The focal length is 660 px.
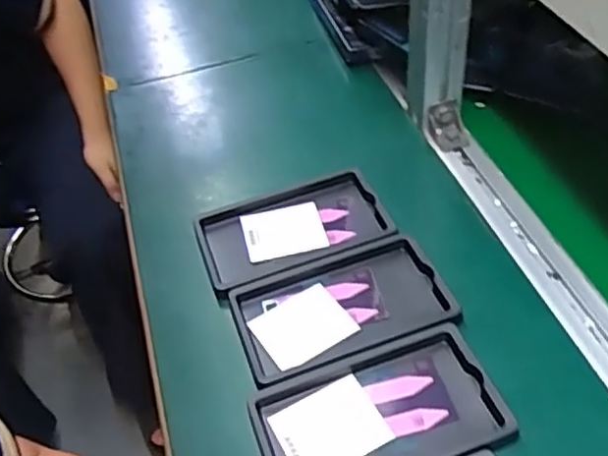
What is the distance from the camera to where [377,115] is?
0.700 m

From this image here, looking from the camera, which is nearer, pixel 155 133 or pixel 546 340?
pixel 546 340

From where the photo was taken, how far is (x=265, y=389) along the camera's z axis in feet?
1.507

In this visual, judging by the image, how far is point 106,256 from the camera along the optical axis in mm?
1114

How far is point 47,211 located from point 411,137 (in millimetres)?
703

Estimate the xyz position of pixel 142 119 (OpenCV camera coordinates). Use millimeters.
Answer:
(-171, -115, 699)

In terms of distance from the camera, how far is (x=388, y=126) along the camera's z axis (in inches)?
26.72

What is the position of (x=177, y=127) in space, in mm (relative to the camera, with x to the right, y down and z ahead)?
(-133, -106, 695)

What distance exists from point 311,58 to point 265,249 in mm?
299

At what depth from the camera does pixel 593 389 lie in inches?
18.04

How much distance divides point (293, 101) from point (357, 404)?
404 mm

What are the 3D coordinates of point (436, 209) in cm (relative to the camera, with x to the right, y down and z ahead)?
(11.6, -1.6, 57.8)

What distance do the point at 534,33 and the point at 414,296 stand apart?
1.189 ft

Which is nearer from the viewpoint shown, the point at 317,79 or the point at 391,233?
the point at 391,233

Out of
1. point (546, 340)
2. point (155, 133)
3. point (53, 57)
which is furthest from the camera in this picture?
point (53, 57)

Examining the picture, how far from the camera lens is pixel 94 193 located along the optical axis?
1040 millimetres

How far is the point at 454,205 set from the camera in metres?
0.576

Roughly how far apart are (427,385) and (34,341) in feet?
3.748

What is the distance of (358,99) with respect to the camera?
28.80 inches

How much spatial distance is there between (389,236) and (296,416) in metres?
0.172

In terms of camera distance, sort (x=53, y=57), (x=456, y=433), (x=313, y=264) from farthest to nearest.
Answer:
(x=53, y=57)
(x=313, y=264)
(x=456, y=433)

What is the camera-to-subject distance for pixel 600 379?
465mm

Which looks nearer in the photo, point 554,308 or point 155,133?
point 554,308
